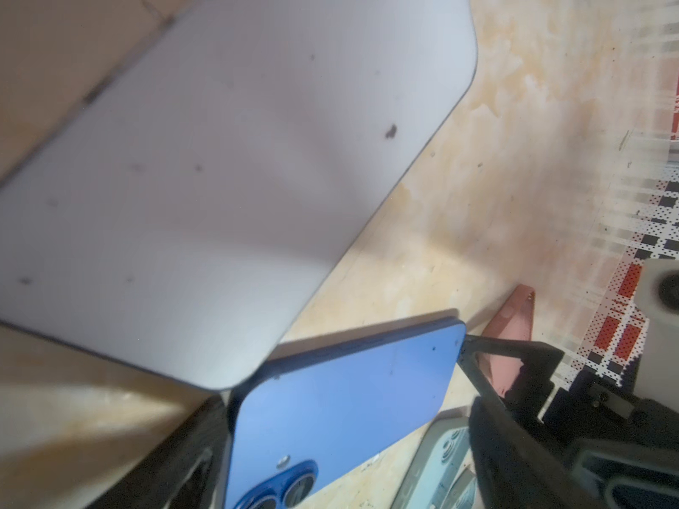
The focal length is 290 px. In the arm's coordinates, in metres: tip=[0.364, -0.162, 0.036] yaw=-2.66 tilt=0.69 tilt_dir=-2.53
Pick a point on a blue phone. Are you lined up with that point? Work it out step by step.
Blue phone: at (326, 405)
Where the gripper would land if lowered vertically: (311, 377)
Offset right in the image ≈ 0.007 m
Offset up in the image ≈ -0.018 m
Image right, in the arm's axes = (cos(yaw), sin(yaw)) = (cos(-2.66), sin(-2.66)) = (-0.886, -0.463)
Image up, in the arm's axes = (-sin(yaw), cos(yaw)) = (0.463, -0.886)
Move = offset right × image right + offset up × image up = 0.007 × (-0.886, -0.463) + (-0.018) × (0.463, -0.886) = (-0.015, 0.013) m
Goal = tip + move = (0.364, -0.162) + (-0.015, 0.013) = (0.349, -0.149) m
Distance to move = √((-0.015)² + 0.013²) = 0.01985 m
Lined up (within 0.02 m)? 0.01985 < 0.02, so yes
